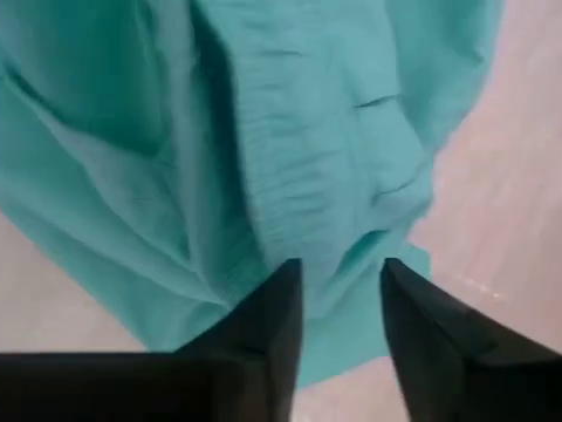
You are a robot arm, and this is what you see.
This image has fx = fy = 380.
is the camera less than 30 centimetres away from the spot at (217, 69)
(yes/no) yes
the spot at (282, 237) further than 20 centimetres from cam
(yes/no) no
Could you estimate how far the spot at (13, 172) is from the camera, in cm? It's about 14.9 centimetres away.
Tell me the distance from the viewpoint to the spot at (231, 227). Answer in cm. Its depth is about 14.3 centimetres.
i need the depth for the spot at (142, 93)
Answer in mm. Approximately 146 millimetres.
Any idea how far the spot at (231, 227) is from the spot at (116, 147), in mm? Approximately 53 millimetres.
